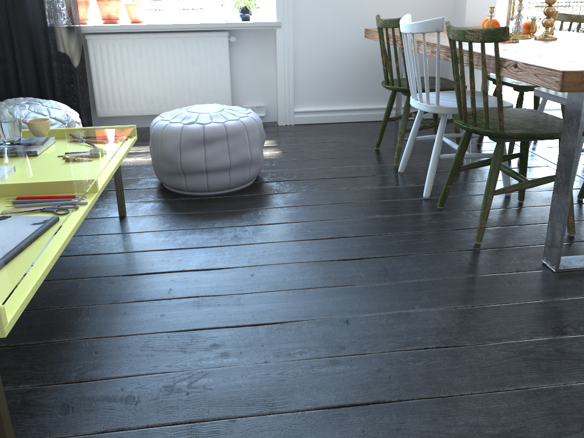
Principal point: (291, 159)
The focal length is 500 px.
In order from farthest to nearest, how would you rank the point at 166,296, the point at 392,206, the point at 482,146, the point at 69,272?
the point at 482,146, the point at 392,206, the point at 69,272, the point at 166,296

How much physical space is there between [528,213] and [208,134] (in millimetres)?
1503

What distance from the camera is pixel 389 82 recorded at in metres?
2.92

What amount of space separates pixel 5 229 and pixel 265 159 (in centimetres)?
773

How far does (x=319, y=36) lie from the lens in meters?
3.70

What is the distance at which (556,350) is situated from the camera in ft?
4.49

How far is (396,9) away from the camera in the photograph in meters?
3.71

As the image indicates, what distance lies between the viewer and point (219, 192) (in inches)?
99.3

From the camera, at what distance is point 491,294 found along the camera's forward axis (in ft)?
5.35

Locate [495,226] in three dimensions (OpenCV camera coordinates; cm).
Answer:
(86, 28, 211)

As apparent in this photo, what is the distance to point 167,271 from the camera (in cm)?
180

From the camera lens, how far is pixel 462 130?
143 inches

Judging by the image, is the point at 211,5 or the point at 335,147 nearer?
the point at 335,147

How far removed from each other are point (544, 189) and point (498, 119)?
87 cm

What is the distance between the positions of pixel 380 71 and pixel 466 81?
2.08ft

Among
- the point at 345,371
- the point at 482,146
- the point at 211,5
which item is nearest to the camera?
the point at 345,371

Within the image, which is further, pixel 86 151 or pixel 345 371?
pixel 86 151

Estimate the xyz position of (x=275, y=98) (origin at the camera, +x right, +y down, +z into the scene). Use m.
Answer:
(-0.13, -0.47, 3.92)

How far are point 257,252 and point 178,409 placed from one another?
78cm

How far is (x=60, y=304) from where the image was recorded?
5.29ft

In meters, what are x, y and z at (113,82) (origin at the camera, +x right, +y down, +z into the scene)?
(-1.30, -0.56, 3.65)

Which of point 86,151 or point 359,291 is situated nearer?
point 359,291

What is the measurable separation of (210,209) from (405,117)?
1.23m
